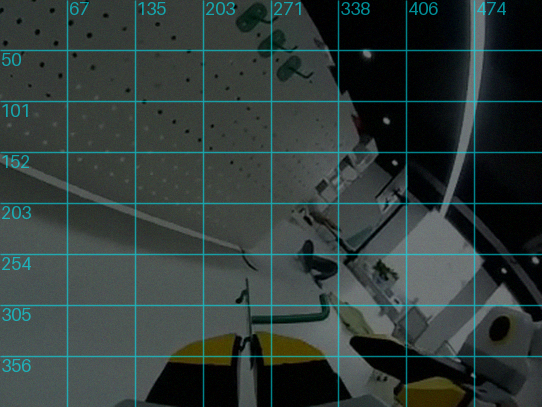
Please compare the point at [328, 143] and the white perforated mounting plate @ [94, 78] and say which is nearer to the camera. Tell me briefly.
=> Looks like the white perforated mounting plate @ [94, 78].
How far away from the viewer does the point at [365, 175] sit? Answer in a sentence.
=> The camera is 234.7 inches from the point at [365, 175].
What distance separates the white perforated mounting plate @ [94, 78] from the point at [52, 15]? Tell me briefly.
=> approx 3.6 inches
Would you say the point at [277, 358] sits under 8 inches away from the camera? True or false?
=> true
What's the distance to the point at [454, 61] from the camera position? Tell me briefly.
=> Close to 88.4 inches.
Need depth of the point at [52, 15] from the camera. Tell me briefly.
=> Estimated at 6.2 inches.
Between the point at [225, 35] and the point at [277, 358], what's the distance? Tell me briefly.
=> Somewhere around 12.9 inches.
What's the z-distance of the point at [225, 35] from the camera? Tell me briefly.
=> 11.3 inches from the camera.
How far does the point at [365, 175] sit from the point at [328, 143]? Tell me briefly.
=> Around 227.7 inches.
